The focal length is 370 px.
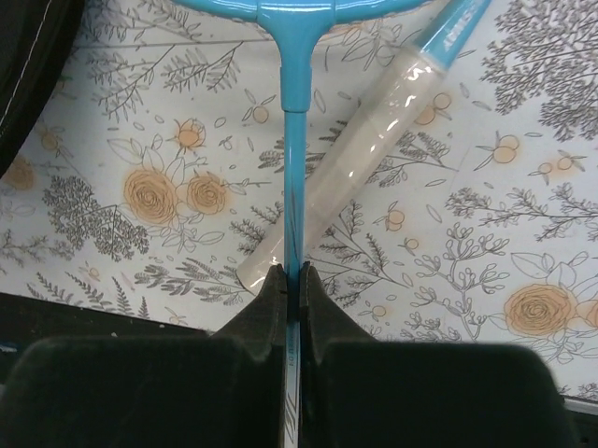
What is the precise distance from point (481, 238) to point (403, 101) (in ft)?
0.317

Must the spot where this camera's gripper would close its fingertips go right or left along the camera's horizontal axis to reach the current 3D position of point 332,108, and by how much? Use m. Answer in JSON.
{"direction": "right", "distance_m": 0.019}

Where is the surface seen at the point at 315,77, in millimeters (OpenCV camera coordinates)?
(9, -81, 195)

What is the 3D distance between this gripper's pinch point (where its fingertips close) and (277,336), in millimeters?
69

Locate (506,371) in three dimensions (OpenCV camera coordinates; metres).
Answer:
(0.019, 0.013, 0.032)

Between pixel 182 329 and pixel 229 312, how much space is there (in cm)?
4.9

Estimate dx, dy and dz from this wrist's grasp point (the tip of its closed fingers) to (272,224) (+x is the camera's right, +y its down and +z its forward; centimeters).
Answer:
(-1.6, -2.1, 8.8)

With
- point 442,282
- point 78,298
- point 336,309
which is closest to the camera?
point 336,309

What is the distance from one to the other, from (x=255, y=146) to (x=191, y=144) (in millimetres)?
42

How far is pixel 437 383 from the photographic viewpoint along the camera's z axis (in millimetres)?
32

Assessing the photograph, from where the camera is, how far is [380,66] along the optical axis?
187 mm

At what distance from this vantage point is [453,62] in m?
0.180

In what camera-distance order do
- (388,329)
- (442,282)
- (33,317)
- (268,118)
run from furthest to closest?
(33,317), (388,329), (442,282), (268,118)

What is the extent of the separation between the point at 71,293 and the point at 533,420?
345mm

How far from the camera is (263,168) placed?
0.731 feet

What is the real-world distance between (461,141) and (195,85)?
151mm

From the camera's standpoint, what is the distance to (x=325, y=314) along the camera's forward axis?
3.74 inches

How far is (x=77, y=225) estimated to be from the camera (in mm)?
271

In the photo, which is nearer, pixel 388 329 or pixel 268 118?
pixel 268 118

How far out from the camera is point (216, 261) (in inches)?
10.19

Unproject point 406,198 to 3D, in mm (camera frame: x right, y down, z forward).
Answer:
(62, -17, 213)

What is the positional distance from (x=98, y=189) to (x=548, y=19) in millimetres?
276

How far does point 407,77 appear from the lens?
0.169 meters

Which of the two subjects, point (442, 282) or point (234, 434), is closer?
point (234, 434)

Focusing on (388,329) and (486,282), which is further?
(388,329)

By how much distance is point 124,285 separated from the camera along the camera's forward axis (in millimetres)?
286

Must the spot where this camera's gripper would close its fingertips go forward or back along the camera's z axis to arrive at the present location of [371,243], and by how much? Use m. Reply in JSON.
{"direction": "forward", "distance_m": 0.080}
